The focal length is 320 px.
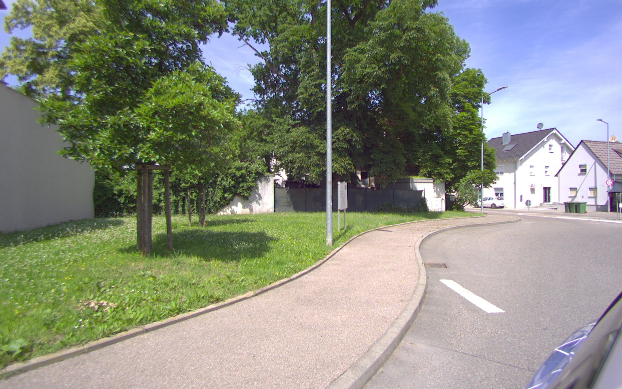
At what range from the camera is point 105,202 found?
1648 cm

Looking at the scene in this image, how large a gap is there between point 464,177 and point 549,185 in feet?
86.9

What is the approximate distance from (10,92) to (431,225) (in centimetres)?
1584

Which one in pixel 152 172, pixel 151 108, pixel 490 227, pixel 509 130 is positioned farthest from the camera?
pixel 509 130

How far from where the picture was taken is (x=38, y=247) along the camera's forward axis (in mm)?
6636

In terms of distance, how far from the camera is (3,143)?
944 centimetres

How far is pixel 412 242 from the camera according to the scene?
943 cm

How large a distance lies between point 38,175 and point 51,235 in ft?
11.7

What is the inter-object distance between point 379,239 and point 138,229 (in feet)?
23.2

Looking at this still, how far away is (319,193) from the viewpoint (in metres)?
19.7

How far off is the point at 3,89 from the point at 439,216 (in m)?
19.1

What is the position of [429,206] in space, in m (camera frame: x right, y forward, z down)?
(8.14, 21.39, 0.98)

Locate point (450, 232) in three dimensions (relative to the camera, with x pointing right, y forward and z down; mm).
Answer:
(5822, 13041, 1619)

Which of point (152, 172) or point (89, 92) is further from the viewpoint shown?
point (152, 172)

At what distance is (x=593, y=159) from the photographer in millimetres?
32675

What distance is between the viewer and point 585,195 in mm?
33354

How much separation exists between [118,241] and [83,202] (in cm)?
1005

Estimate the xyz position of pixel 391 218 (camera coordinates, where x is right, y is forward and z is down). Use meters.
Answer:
(4.06, 15.47, 1.28)

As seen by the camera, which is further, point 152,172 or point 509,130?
point 509,130

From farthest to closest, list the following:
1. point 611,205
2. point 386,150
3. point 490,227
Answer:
point 611,205
point 386,150
point 490,227

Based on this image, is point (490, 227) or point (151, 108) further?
point (490, 227)

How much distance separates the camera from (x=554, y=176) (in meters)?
41.5

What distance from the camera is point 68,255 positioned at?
5466 mm
